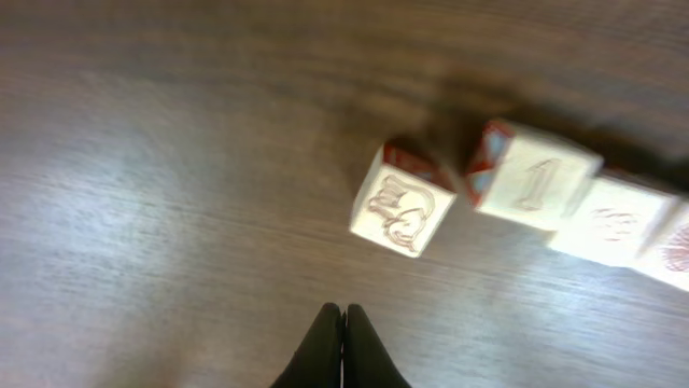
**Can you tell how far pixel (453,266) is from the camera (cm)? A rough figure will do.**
Around 18 cm.

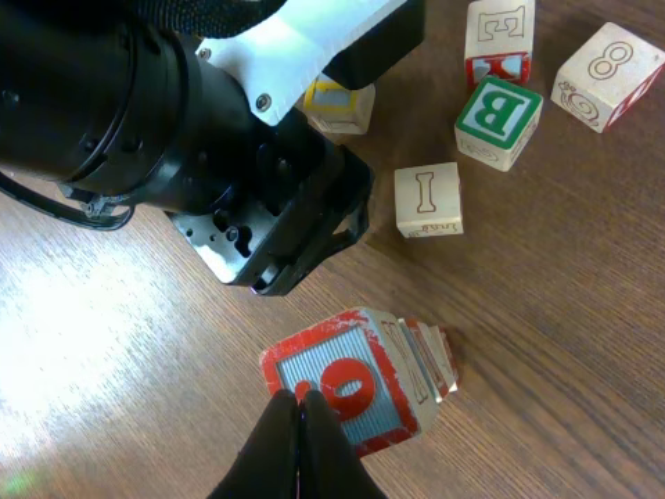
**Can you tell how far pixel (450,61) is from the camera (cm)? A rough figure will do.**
Around 26 cm.

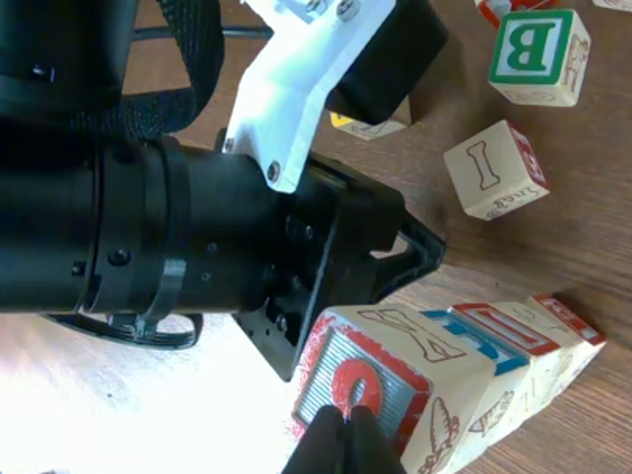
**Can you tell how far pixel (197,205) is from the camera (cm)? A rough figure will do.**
Around 16 cm.

